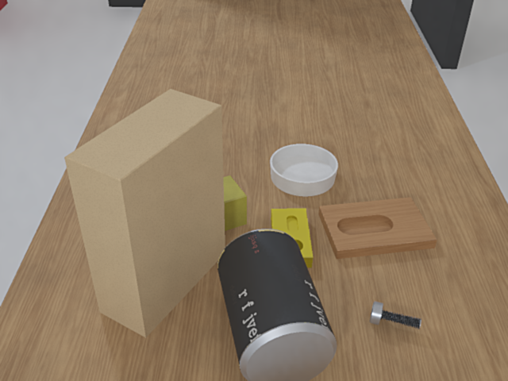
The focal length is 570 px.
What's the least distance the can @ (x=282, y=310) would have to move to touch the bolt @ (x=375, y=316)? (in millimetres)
50 mm.
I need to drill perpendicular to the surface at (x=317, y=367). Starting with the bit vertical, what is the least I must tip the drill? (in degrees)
90 deg.
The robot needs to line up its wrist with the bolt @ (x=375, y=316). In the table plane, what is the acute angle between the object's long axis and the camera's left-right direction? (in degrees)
18 deg.
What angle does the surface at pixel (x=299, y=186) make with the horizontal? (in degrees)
87 deg.
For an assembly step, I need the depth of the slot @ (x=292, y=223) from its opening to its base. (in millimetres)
3 mm.
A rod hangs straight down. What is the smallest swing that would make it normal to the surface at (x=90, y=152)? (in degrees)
0 deg.
